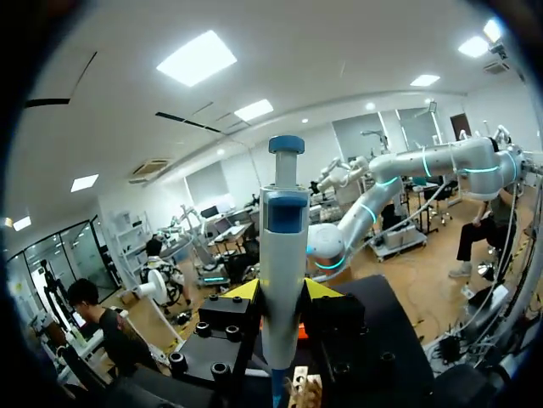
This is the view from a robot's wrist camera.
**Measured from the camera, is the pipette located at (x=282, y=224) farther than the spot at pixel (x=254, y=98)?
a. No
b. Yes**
a

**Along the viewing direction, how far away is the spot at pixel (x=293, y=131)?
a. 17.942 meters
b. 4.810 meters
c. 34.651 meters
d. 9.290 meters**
b

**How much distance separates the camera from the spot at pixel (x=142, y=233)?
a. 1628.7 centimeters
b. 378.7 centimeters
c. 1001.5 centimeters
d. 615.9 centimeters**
b

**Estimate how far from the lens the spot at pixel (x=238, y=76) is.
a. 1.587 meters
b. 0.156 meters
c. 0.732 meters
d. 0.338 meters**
a

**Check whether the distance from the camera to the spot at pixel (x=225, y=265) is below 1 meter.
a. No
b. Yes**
a

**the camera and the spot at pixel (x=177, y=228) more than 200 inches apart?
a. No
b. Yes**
a

